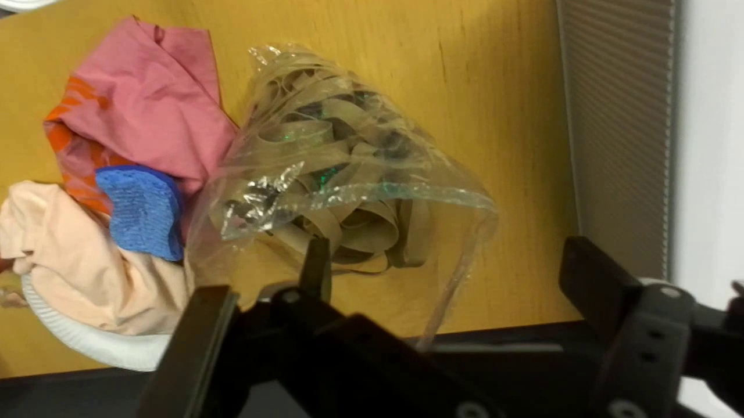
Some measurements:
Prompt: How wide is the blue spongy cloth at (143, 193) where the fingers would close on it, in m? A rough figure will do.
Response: 0.07 m, roughly.

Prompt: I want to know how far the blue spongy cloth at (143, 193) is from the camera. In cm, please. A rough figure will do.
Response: Close to 36 cm.

